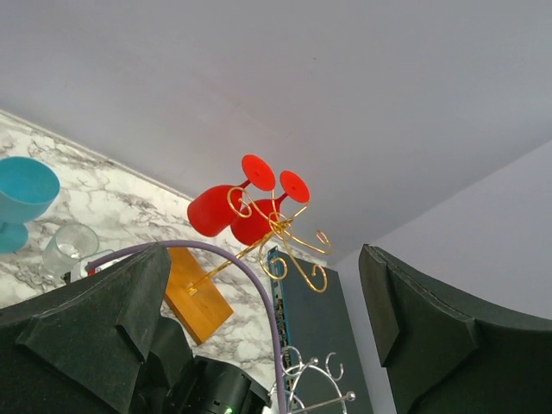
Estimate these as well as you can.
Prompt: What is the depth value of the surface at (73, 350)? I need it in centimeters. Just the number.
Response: 8.2

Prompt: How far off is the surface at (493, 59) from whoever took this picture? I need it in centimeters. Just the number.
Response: 70.9

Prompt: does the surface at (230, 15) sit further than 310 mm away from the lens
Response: Yes

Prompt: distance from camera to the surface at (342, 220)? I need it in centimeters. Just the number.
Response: 109.2

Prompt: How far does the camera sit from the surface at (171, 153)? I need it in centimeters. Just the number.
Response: 83.7

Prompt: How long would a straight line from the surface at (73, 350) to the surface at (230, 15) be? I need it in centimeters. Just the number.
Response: 65.4

